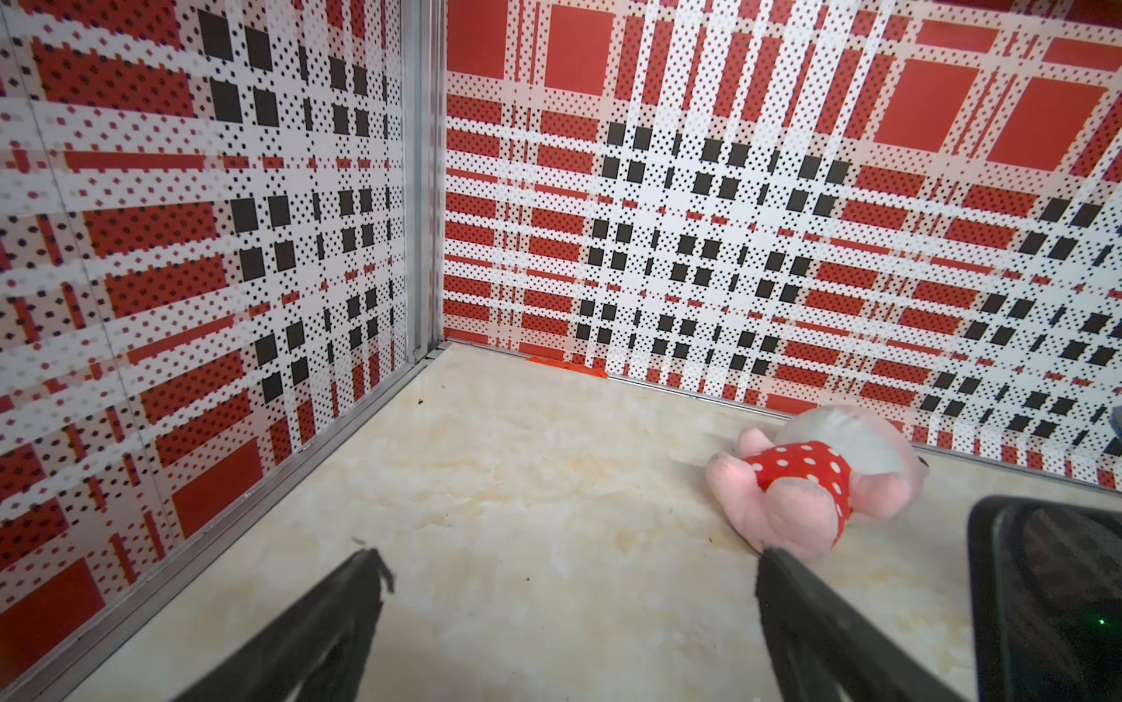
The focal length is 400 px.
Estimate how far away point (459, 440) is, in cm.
36.5
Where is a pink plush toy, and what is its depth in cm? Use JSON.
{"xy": [839, 466], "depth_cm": 30.7}
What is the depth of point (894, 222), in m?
0.45
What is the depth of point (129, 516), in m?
0.25
